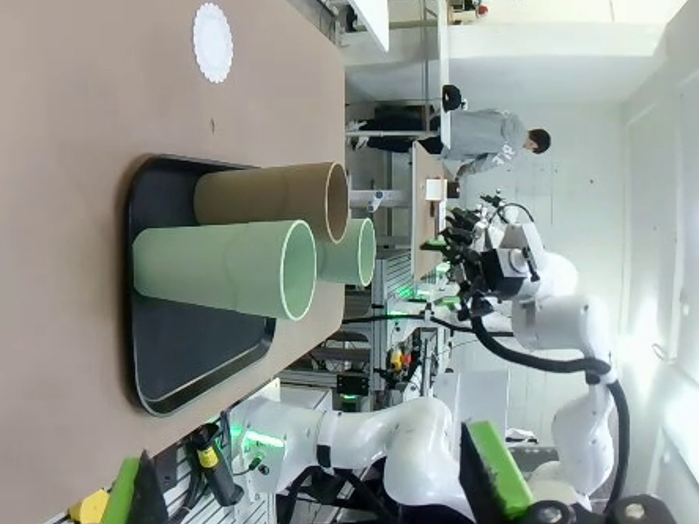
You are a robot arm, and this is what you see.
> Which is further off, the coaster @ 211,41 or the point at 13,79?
coaster @ 211,41
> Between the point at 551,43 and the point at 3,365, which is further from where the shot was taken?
point at 551,43
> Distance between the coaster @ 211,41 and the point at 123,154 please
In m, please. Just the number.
0.195
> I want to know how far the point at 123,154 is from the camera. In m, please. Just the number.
0.470
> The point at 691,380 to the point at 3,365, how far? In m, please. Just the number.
4.012
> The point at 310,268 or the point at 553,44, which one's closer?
point at 310,268
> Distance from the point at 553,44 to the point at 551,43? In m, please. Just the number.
0.017
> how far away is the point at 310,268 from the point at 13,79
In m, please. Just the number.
0.289
